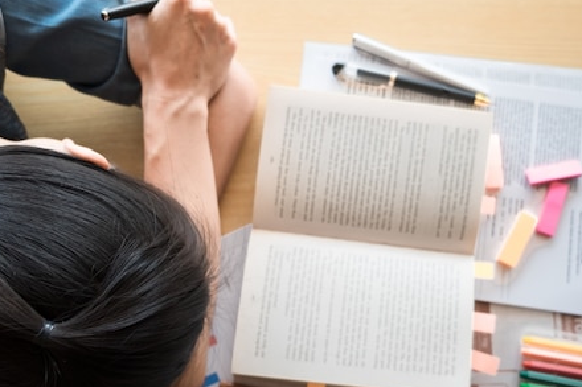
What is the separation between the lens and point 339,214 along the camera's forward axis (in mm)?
677

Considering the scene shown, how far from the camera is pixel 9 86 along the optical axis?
75 cm

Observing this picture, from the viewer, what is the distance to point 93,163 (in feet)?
1.67

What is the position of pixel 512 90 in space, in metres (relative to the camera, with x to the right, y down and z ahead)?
(0.22, -0.10, 0.71)

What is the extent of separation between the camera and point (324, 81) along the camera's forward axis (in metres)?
0.73

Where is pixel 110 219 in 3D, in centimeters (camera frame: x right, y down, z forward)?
(-11, 2, 45)

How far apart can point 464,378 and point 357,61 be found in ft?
1.09

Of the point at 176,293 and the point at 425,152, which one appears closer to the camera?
the point at 176,293

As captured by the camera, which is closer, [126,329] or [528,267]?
[126,329]

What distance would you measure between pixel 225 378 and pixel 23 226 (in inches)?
11.8

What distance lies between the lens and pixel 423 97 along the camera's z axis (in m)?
0.72

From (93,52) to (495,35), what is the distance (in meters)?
0.40

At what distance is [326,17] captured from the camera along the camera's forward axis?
0.74m

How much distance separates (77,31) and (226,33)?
0.43 ft

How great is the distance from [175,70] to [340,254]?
0.23 m

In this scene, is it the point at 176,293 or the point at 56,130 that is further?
the point at 56,130

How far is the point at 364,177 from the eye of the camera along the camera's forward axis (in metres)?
0.68

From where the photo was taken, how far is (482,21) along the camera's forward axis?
73 centimetres

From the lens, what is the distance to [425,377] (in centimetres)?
63

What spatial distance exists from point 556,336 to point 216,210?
347 mm

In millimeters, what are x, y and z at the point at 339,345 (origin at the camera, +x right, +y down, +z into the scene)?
(45, 140, 647)
